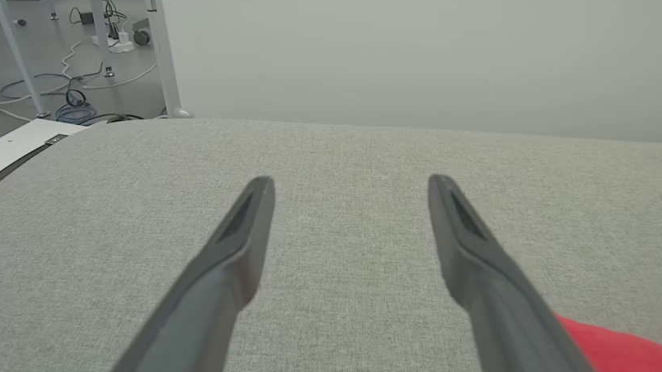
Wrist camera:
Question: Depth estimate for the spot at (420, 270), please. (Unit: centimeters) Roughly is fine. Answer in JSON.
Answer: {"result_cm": 28}

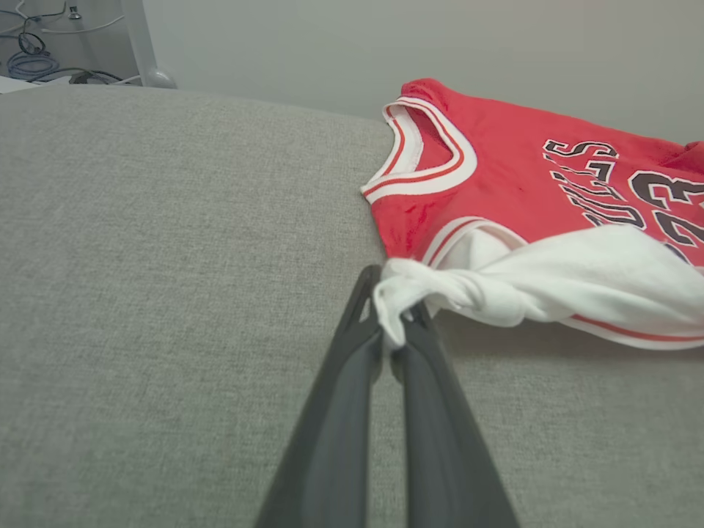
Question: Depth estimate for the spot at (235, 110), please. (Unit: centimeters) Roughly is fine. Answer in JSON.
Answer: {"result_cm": 28}

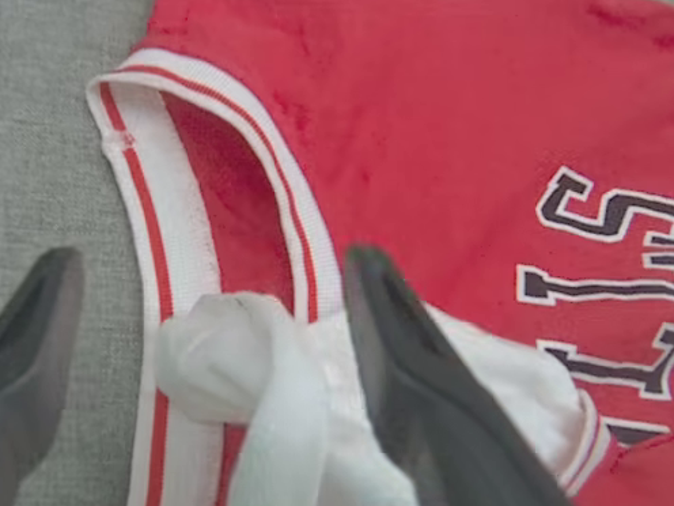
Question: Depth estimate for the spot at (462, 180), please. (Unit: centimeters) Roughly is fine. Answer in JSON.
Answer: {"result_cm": 22}

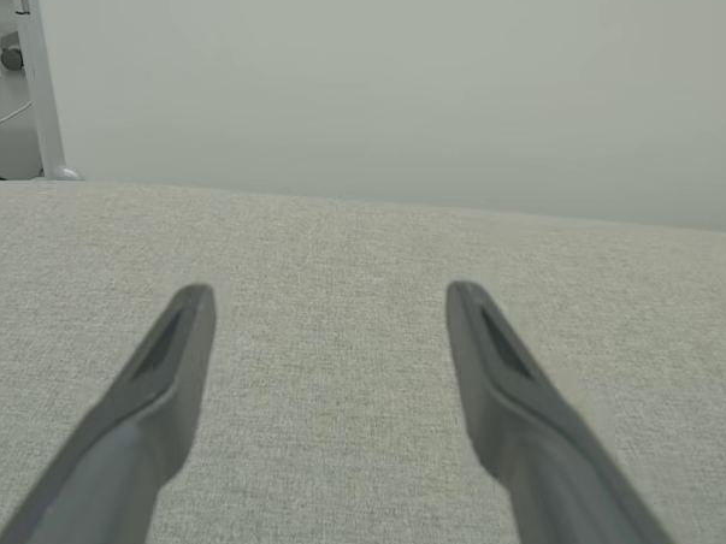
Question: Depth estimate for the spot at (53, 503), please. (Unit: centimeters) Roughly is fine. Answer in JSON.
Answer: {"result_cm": 6}

